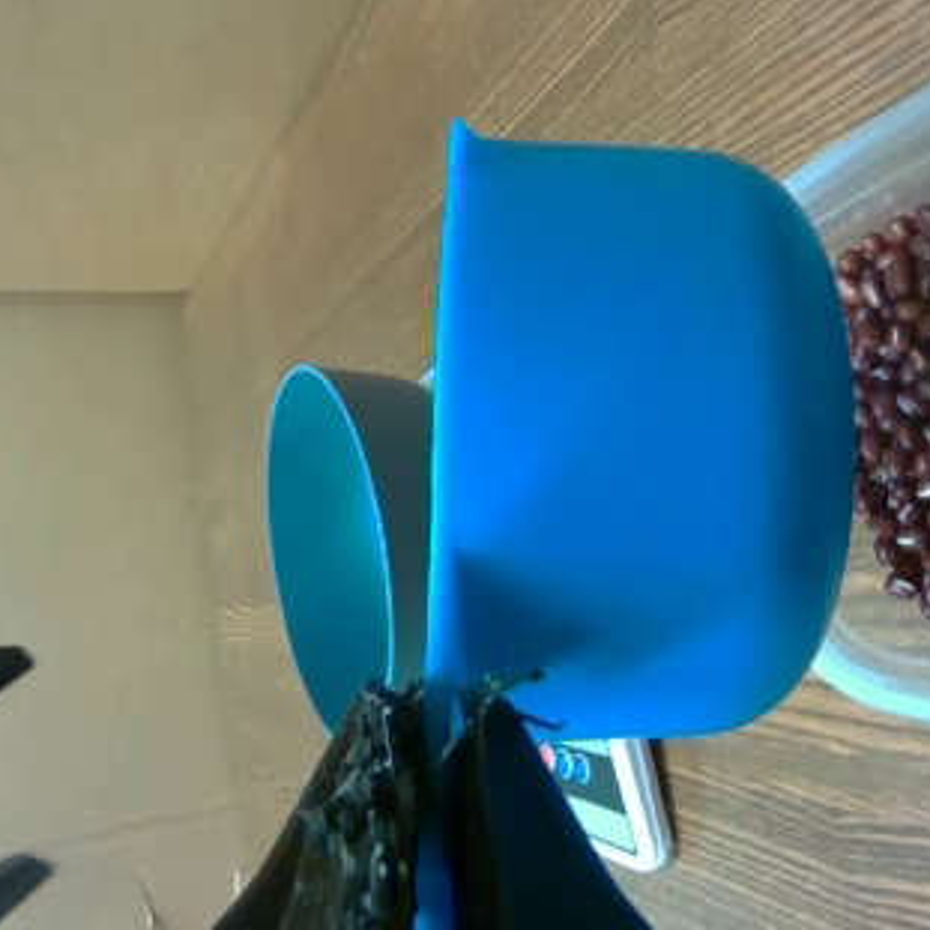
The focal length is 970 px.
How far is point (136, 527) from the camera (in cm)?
111.5
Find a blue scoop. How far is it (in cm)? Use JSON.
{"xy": [641, 378], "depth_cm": 9.3}
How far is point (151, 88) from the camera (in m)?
0.670
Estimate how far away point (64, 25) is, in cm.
58.4
